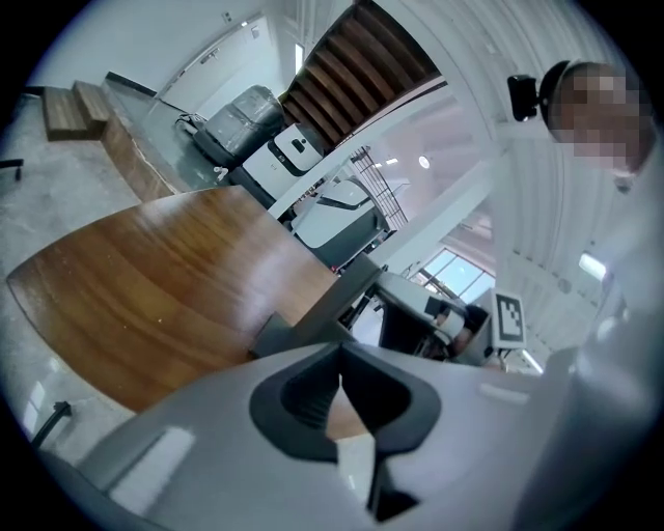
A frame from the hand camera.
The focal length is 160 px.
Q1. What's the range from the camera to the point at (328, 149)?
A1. 230.2 cm

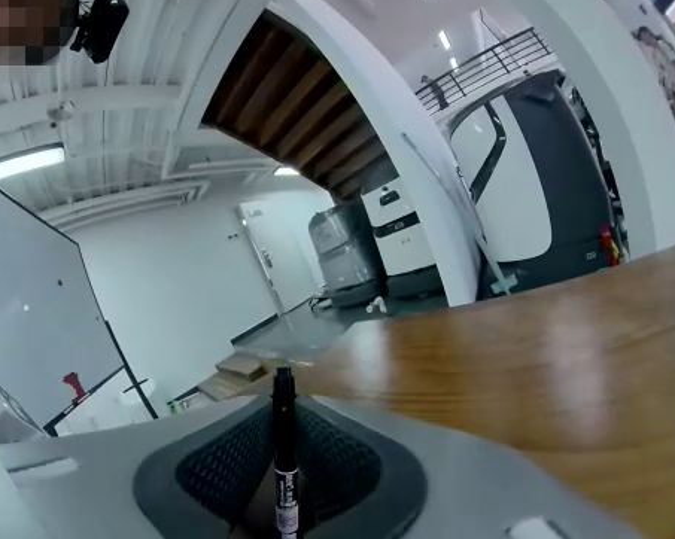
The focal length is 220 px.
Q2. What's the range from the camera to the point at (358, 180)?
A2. 284.0 cm

